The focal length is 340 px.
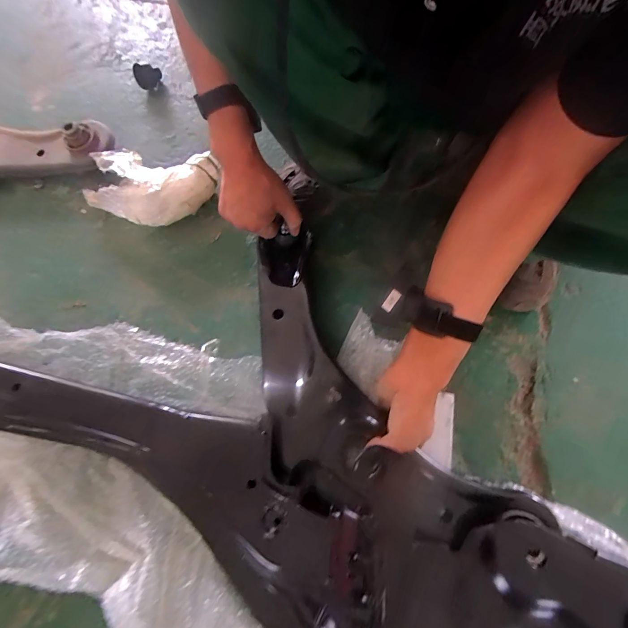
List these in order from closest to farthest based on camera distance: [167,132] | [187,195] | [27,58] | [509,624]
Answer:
[509,624]
[187,195]
[167,132]
[27,58]

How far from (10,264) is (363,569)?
70.2 centimetres

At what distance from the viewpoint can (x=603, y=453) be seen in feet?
1.49

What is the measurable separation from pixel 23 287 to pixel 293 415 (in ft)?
1.62

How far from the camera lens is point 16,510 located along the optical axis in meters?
0.41

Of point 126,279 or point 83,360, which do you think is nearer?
point 83,360

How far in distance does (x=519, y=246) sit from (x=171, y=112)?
2.185 feet

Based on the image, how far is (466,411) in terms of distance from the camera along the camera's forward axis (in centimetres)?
47.9

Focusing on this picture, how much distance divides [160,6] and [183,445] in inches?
37.02

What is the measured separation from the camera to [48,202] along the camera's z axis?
0.61m

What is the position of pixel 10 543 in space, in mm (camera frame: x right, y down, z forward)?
(-340, 257, 386)

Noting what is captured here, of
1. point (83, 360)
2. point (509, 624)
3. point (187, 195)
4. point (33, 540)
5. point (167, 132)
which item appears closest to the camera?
point (509, 624)

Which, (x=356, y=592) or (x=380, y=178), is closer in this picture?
(x=356, y=592)

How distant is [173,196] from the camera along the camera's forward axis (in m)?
0.55

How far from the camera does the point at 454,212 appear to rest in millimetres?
344

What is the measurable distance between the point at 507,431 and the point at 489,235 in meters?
0.30

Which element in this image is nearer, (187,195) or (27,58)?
(187,195)

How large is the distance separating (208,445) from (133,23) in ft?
3.02

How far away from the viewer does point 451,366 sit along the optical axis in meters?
0.35

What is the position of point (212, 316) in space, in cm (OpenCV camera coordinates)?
(-15.8, 0.3, 54.1)

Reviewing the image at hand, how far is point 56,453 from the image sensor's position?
45.1cm

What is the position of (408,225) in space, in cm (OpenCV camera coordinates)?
(15.5, -14.4, 56.2)

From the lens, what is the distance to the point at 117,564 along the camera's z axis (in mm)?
426
